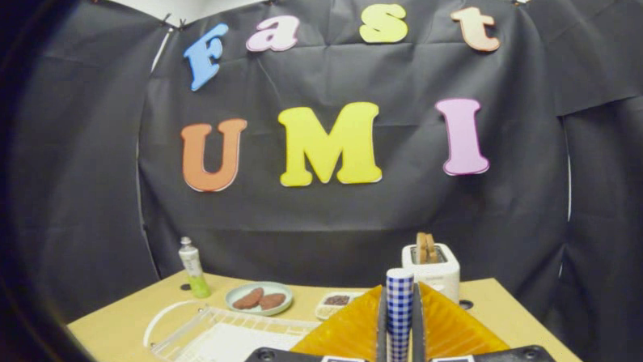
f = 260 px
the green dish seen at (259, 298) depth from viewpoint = 680 millimetres.
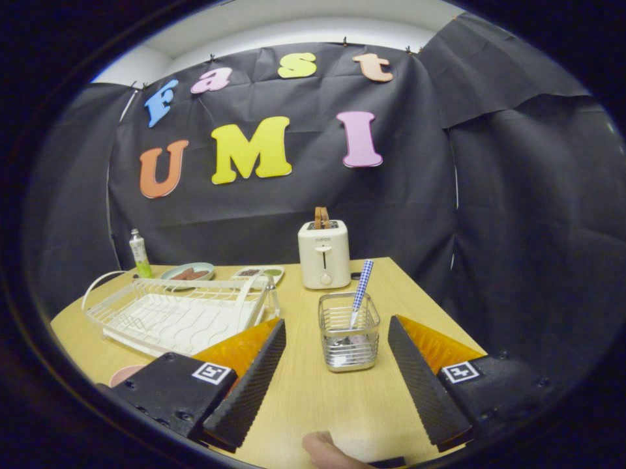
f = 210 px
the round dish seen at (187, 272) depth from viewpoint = 662 millimetres.
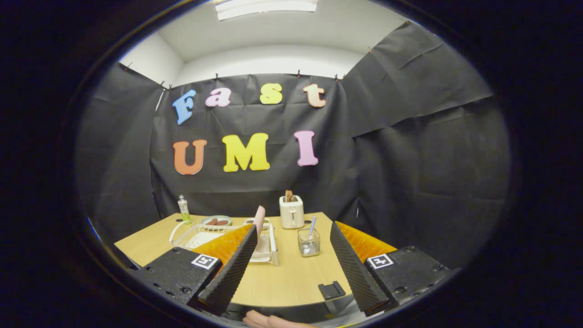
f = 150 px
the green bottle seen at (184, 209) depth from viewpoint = 678 millimetres.
